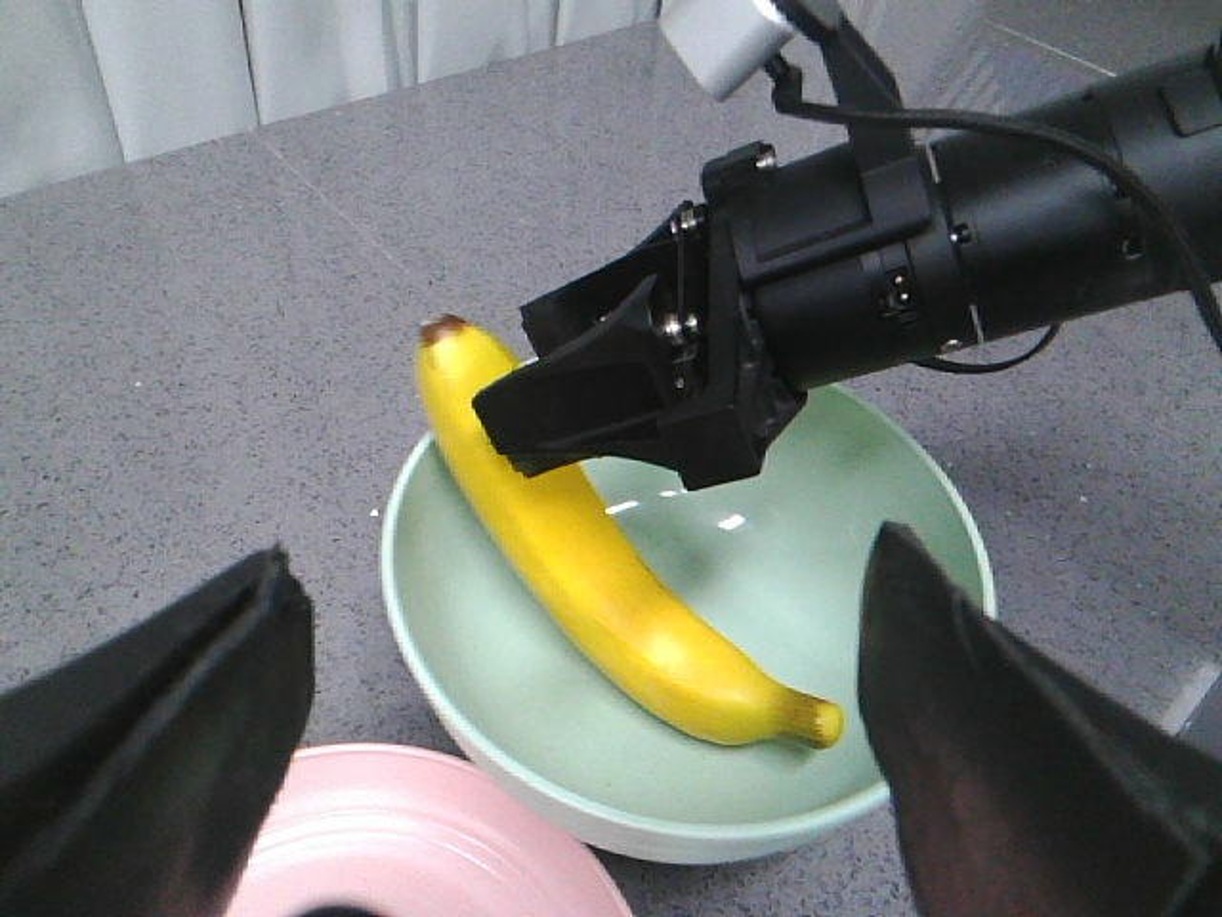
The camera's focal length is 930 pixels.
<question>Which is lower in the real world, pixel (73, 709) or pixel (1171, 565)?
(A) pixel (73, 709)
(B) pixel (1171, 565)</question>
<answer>(B)</answer>
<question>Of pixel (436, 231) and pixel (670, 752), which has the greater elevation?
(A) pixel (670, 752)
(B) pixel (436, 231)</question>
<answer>(A)</answer>
